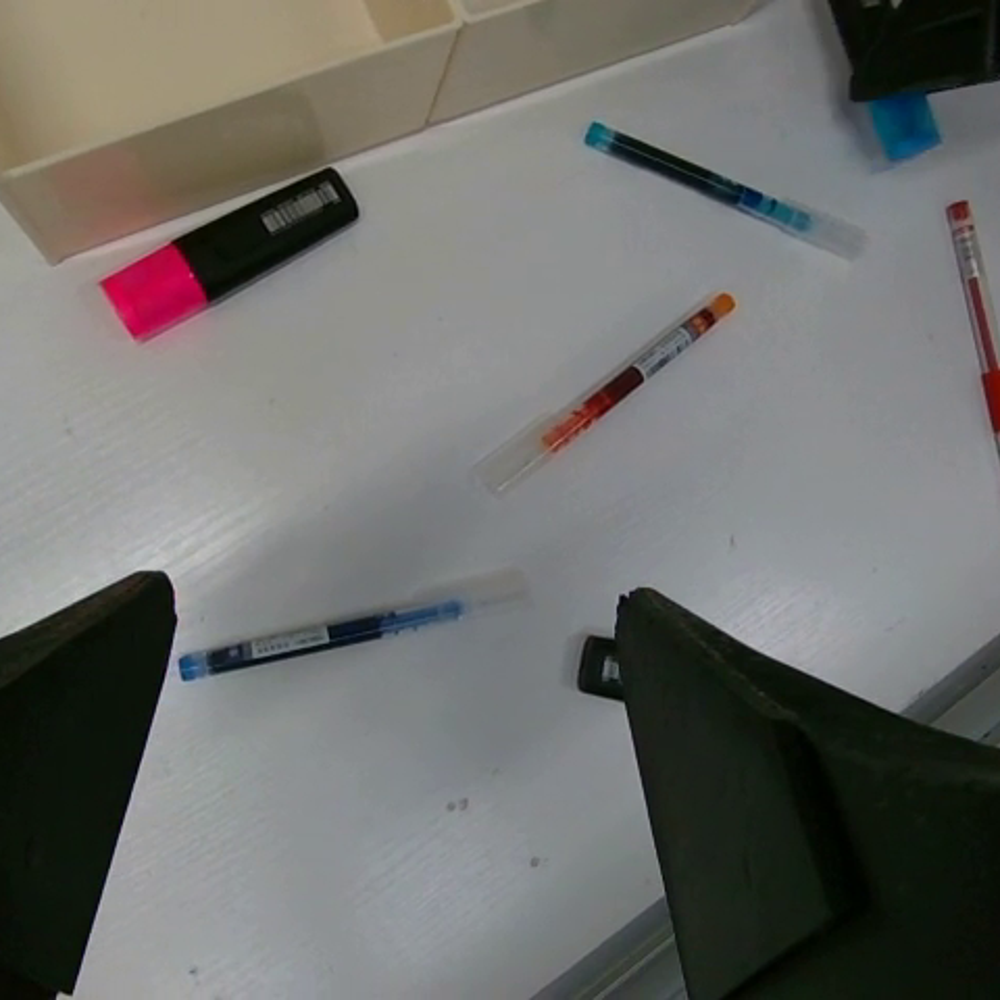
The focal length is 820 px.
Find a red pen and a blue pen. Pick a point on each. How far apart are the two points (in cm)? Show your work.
Red pen: pixel (998, 390), depth ≈ 38.7 cm
Blue pen: pixel (457, 603), depth ≈ 33.5 cm
Gap across the image ≈ 27.8 cm
Depth gap = 38.7 - 33.5 = 5.2 cm
Distance = sqrt(gap across the image^2 + depth gap^2) = sqrt(27.8^2 + 5.2^2) = 28.3 cm
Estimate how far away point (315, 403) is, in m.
0.332
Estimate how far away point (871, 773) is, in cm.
6.7
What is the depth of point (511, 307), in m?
0.351
